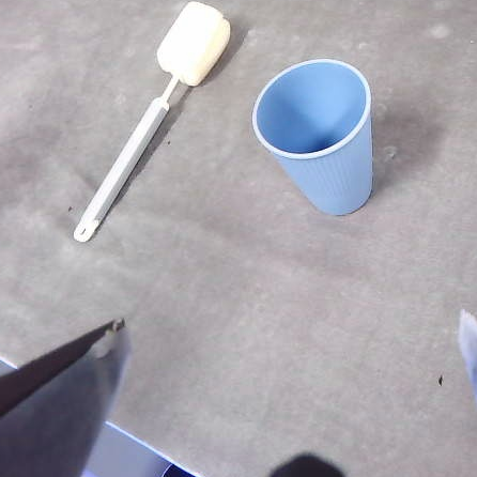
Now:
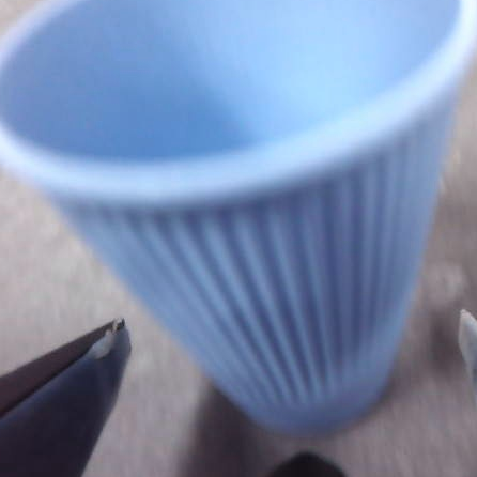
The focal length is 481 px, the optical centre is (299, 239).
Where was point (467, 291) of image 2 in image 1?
[397, 153]
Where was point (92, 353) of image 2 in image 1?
on the gripper
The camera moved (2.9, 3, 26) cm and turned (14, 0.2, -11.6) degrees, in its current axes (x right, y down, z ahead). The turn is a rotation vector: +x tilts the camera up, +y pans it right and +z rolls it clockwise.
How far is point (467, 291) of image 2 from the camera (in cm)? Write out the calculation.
Same point in image 1: (397, 153)
Lens distortion: small
With the camera's turn undone = (397, 153) rotated by (-14, -0.2, 11.6) degrees = (398, 292)
Shift in x = 398 − 467 = -69 px
Pixels from centre = 398 − 299 = 99 px
Depth = (focal length × move right − pixels from centre × move ahead) ÷ shift = (481 × 2.9 − 99 × 26) ÷ (-69) = (1394.9 − 2574) ÷ (-69) = -1179.1 ÷ (-69) = 17.1 cm
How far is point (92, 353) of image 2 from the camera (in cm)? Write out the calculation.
Same point in image 1: it moves with the camera, so can't triangulate
Depth ≈ 10.8 cm
